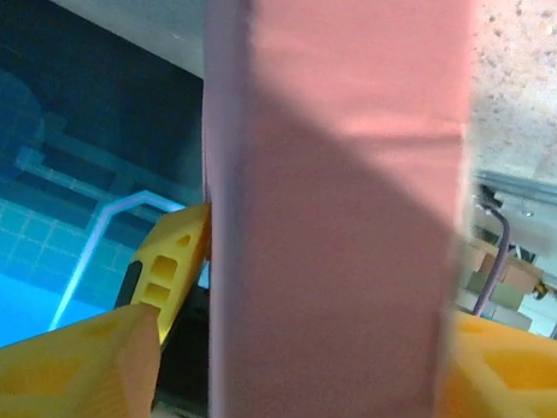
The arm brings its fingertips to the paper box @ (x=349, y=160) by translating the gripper 0 inches to the right, 2 inches up and 1 inch back.
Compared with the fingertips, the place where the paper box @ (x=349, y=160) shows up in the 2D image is higher.
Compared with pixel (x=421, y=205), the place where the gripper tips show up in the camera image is lower.
